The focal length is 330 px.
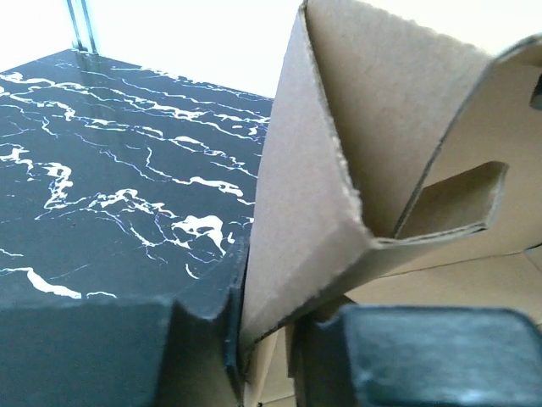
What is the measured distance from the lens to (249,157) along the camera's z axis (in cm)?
35.0

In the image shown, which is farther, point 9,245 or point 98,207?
point 98,207

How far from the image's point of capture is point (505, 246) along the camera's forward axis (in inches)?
9.27

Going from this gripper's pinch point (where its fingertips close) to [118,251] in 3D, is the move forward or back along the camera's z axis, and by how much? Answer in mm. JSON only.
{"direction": "forward", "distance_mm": 93}

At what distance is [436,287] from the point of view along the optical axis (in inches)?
8.84

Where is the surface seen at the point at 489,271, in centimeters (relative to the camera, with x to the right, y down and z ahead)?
(15.8, 4.8, 23.9)

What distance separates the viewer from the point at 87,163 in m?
0.310

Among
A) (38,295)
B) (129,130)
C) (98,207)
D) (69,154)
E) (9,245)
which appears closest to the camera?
(38,295)

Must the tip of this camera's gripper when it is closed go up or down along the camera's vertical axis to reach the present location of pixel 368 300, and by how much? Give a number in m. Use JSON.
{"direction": "down", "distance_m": 0.042}

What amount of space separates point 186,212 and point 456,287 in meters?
0.214

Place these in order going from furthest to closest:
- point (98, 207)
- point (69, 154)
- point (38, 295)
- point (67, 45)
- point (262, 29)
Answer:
point (67, 45) → point (262, 29) → point (69, 154) → point (98, 207) → point (38, 295)

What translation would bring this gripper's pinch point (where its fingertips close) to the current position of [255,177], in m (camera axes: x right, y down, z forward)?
(-0.015, -0.048, 0.176)

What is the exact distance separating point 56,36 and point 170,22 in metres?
0.193

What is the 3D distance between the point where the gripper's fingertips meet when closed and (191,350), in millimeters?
101

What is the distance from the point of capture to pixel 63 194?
10.90 inches

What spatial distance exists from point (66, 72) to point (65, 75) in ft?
0.034

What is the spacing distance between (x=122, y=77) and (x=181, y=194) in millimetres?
263

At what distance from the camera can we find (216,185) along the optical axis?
0.310 m

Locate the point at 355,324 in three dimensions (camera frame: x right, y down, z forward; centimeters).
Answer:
(1.0, 1.4, 4.0)

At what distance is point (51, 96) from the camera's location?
39.3cm

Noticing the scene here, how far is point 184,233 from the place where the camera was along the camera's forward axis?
26.2cm

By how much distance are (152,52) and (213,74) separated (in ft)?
0.403

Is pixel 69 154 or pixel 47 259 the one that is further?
pixel 69 154

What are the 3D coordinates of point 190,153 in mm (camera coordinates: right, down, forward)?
(-85, -55, 342)

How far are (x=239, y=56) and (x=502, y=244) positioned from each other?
42.6 centimetres

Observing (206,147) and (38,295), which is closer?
(38,295)

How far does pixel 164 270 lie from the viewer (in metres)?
0.235
